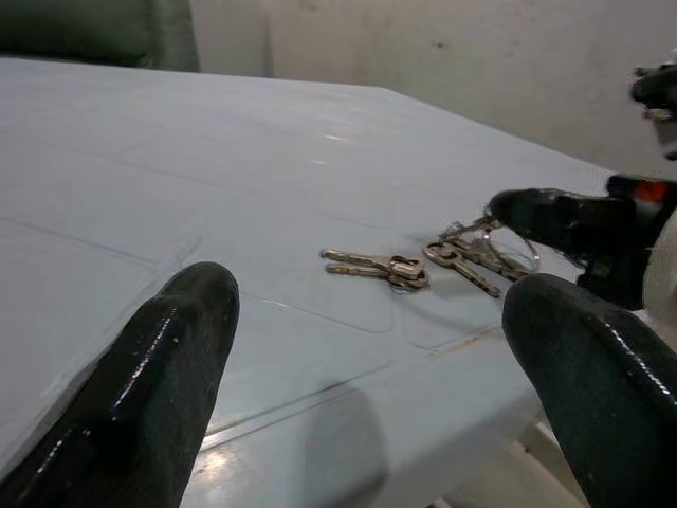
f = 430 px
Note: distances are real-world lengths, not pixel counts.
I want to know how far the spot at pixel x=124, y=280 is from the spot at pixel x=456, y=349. 0.143 m.
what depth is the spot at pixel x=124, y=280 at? 0.182 m.
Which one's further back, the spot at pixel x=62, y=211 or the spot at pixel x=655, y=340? The spot at pixel x=62, y=211.
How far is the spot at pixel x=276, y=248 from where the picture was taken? 0.230 m.
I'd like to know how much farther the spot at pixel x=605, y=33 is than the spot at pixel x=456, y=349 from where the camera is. 0.646 m.
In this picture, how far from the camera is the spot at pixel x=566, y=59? 0.865 m.
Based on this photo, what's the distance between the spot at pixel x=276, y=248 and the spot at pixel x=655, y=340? 0.183 m.
